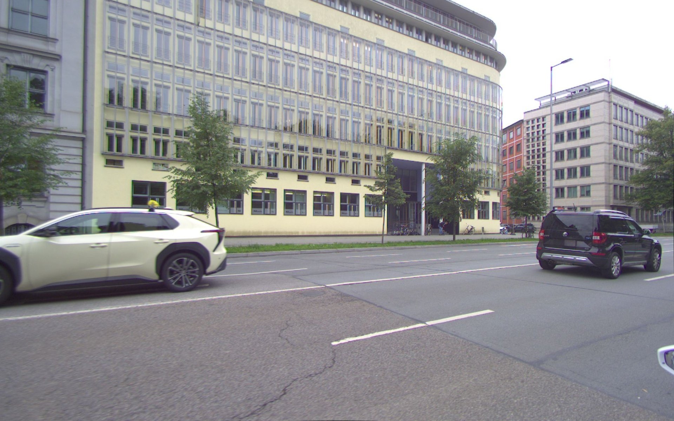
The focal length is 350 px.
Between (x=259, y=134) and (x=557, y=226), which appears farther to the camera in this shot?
(x=259, y=134)

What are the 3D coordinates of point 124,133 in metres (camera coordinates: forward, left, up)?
(20.99, 13.08, 4.63)

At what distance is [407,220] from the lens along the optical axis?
38553 mm

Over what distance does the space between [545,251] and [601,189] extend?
56.9 metres

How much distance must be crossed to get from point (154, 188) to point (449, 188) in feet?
62.4

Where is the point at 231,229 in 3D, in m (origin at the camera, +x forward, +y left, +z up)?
(7.29, 2.28, -0.34)

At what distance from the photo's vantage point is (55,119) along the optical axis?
19732 millimetres

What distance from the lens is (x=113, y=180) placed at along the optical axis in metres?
20.9

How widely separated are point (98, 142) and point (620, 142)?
6950 centimetres

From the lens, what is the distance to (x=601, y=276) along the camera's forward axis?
8.30 metres

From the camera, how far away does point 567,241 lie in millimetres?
8281

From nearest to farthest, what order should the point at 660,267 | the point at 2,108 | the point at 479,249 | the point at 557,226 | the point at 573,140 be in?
the point at 557,226
the point at 660,267
the point at 2,108
the point at 479,249
the point at 573,140

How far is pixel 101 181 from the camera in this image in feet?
67.6

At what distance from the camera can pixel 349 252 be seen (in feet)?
49.8

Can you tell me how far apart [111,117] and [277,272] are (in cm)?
1800

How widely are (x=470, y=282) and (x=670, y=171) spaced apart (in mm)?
56976

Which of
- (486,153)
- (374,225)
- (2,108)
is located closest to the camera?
(2,108)

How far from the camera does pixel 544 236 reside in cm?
872

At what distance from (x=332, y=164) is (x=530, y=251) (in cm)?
2127

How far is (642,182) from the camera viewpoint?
48.5 m

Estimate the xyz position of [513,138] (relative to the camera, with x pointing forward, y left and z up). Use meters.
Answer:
(67.36, -33.80, 13.90)

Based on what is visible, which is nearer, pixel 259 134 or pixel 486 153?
pixel 259 134

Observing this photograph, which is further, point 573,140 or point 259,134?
point 573,140
